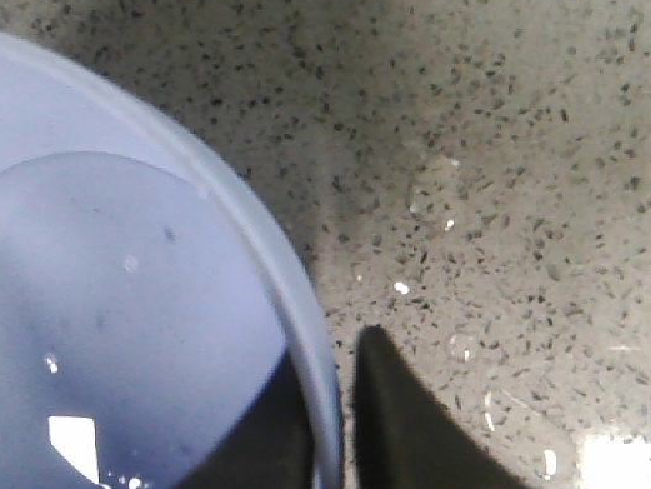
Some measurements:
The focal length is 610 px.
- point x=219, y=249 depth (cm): 14.6
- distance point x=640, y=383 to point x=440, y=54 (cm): 9.4
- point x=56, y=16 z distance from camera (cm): 16.5
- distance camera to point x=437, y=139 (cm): 15.2
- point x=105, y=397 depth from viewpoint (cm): 15.9
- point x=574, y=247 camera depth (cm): 14.9
